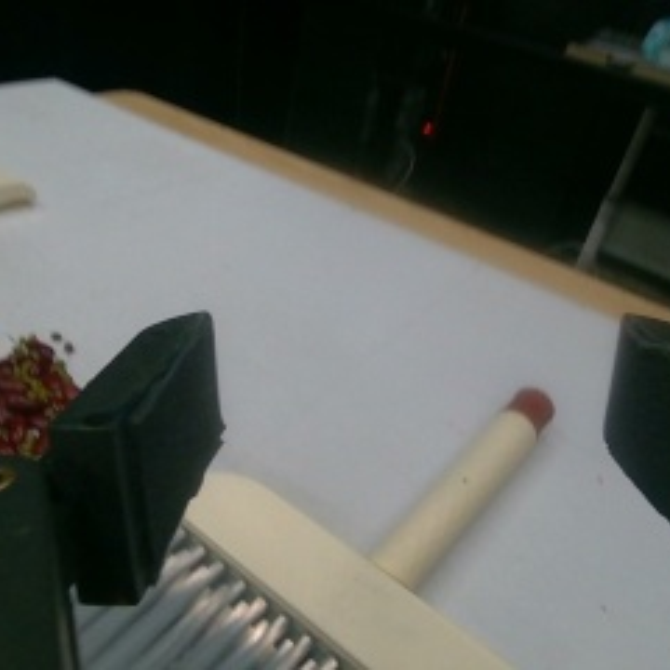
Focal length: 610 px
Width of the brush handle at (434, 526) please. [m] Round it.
around 0.02 m
